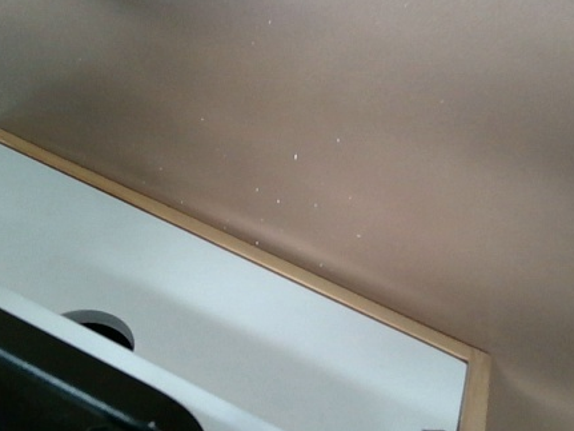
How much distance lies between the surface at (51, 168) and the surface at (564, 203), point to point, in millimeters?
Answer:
285
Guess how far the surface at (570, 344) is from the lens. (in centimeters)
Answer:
24.8
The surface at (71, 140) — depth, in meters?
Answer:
0.324
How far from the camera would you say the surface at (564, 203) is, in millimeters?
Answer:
223
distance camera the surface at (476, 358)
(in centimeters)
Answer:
25.7
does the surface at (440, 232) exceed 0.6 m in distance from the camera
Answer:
no
